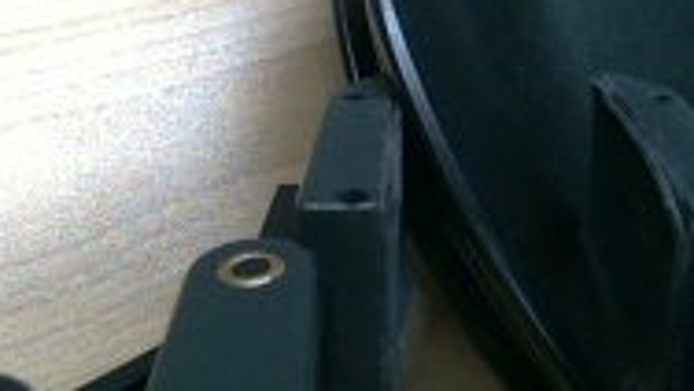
Prompt: Which has more distance from the camera: pixel (607, 311) or pixel (105, 60)?
Response: Pixel (105, 60).

Prompt: Tell me how far it is between pixel (278, 245) and pixel (86, 149). Use millimeters. Roughly is fine.
Response: 69 mm.

Prompt: Quick one: pixel (245, 330) or pixel (208, 31), which is farther out from the camera?
Response: Pixel (208, 31).

Prompt: I'd like to know which is nearer the camera: pixel (278, 245) or pixel (86, 149).
Response: Pixel (278, 245).

Prompt: what's the real distance pixel (607, 311) to pixel (105, 60)
Use millimeters. Roughly is fine.
Response: 92 mm.

Prompt: What's the camera's distance to pixel (297, 178), in millimeters? Roughly is fine.
Response: 142 mm.

Prompt: What distance is there between pixel (297, 178) and pixel (245, 330), in millimeters? Roughly is fine.
Response: 77 mm.

